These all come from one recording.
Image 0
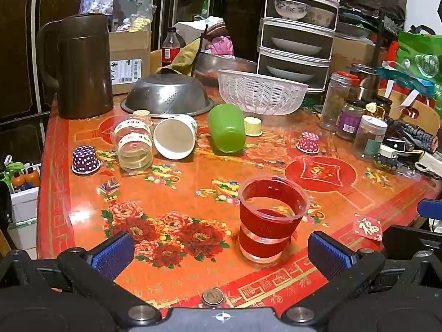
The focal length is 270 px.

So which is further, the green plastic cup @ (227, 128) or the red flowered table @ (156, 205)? The green plastic cup
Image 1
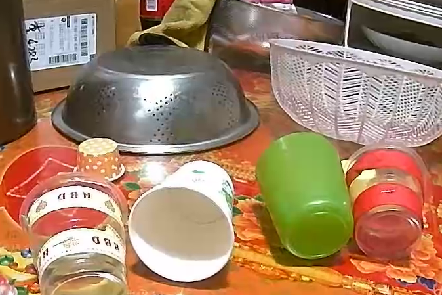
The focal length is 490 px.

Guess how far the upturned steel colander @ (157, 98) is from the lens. About 51.1 centimeters
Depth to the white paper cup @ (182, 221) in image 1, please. About 31.8 centimeters
